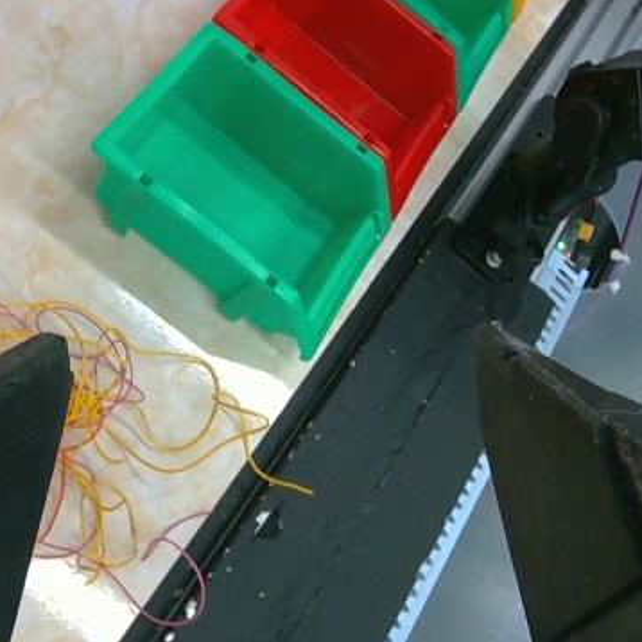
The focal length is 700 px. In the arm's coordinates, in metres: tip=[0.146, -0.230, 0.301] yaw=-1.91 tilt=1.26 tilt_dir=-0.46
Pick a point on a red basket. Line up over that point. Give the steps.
Red basket: pixel (312, 13)
Spot straight below the gripper: (94, 460)
Error right in the image ≈ 0.130 m
Error up in the image ≈ 0.332 m
Image right, in the arm's axes = (cos(yaw), sin(yaw)) = (cos(-1.91), sin(-1.91)) = (-0.333, -0.943)
Image up, in the arm's axes = (-sin(yaw), cos(yaw)) = (0.943, -0.333)
Move = error right × image right + error up × image up = 0.130 × (-0.333, -0.943) + 0.332 × (0.943, -0.333) = (0.270, -0.233) m
New position = tip + move = (0.146, -0.230) + (0.270, -0.233) = (0.416, -0.463) m
Length of the move = √(0.270² + (-0.233)²) = 0.357 m
Lined up to begin with (within 0.02 m)? 0.357 ≥ 0.02, so no
